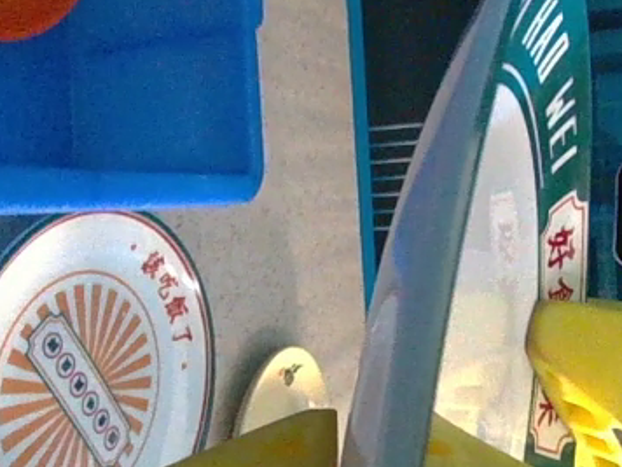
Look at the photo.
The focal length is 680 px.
> How far off is the surface at (234, 102) from whoever took this picture?
Around 288mm
> From the camera's viewpoint, is the surface at (371, 51) closer in than the surface at (25, 102)?
No
> Which is at a greater distance from the camera, the surface at (14, 233) or the surface at (554, 261)?
The surface at (14, 233)
> Depth check: is the surface at (463, 109) in front of the surface at (95, 457) from the camera's point of view?
Yes
> Estimate, in the real 3D scene, the distance from the surface at (95, 457) to the surface at (463, 109).
Around 307mm
